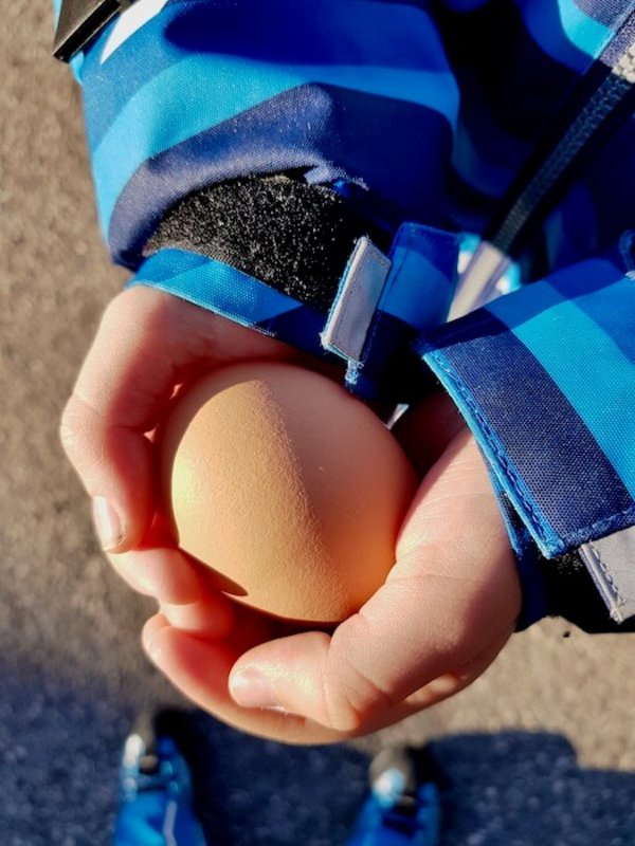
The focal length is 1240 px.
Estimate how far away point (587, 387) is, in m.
0.223
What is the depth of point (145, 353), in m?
0.236
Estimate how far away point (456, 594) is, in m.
0.220
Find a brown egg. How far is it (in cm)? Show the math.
Pixel: (285, 490)
Edge pixels: (200, 382), (369, 595)
Apparent size = √((369 - 200)² + (595 - 382)²) = 272 px
Actual size ≈ 5.0 cm
Distance from the camera = focal length × actual size / apparent size = 1240 × 5.0 / 272 = 22.8 cm
